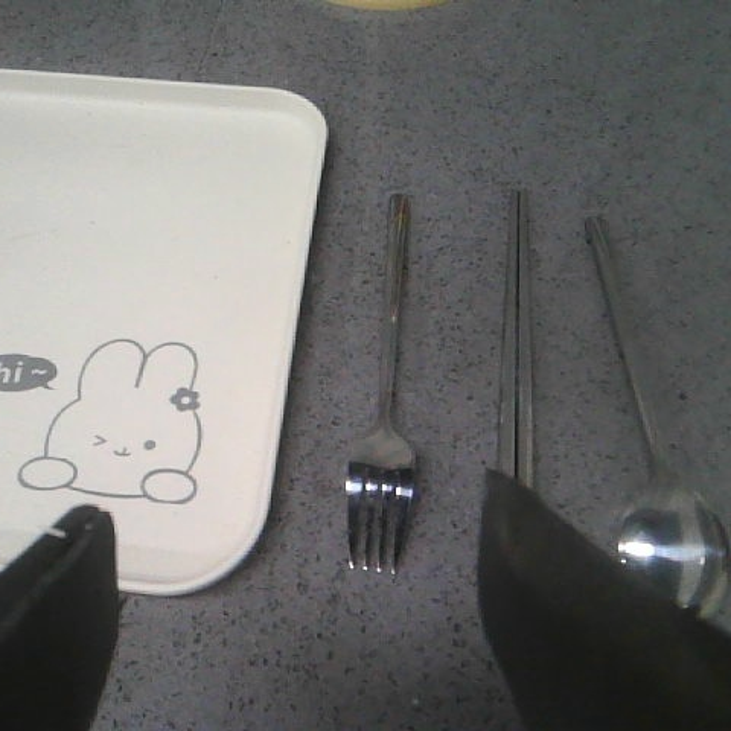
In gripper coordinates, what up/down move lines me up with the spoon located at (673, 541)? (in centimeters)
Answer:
8.4 cm down.
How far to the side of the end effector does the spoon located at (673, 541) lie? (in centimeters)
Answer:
13.0 cm right.
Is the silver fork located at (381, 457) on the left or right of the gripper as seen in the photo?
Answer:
Right.
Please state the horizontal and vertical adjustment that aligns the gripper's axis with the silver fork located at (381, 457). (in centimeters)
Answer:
3.1 cm right; 6.6 cm down.
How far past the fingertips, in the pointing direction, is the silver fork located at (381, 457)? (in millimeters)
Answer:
151 mm.
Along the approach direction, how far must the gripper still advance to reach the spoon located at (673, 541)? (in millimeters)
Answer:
126 mm.
